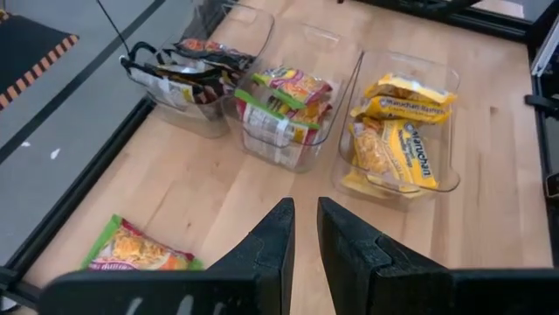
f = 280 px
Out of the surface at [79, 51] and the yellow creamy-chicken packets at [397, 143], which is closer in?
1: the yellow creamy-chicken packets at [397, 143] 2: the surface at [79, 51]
1
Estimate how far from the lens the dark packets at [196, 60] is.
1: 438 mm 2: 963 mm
1
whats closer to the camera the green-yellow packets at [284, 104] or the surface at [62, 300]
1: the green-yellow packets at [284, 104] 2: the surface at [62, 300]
2
